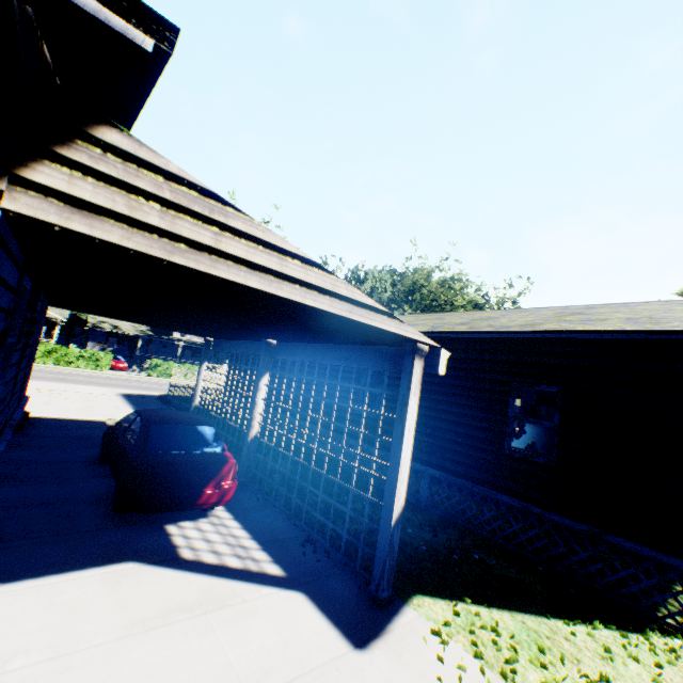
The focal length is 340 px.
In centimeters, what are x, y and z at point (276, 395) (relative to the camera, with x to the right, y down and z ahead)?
(-298, 249, 1577)

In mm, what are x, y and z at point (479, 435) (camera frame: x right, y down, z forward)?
(3307, 2260, 8172)

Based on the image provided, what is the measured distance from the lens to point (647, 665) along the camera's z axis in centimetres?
442

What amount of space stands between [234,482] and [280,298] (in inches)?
184

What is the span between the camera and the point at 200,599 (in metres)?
4.27

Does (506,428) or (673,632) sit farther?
(506,428)

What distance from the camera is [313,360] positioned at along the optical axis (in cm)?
732

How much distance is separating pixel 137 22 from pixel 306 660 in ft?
17.4

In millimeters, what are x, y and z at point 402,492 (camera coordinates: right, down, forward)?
(892, 2195, 4965)

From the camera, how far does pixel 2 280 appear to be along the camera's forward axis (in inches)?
110

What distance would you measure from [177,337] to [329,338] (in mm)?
51718

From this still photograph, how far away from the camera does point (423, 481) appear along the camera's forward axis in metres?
9.09

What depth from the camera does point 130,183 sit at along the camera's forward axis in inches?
104

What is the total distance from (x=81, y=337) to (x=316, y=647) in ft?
245

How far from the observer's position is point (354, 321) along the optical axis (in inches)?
164

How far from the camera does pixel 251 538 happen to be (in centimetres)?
598

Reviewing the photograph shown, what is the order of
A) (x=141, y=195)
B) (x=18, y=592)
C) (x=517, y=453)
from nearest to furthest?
(x=141, y=195)
(x=18, y=592)
(x=517, y=453)

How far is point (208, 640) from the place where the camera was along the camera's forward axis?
367 cm

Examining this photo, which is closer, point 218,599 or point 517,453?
point 218,599

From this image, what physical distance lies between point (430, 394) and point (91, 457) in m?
9.01

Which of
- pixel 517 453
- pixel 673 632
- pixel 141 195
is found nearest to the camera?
pixel 141 195

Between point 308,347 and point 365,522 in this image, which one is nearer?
point 365,522

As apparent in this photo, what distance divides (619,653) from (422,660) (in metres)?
2.93
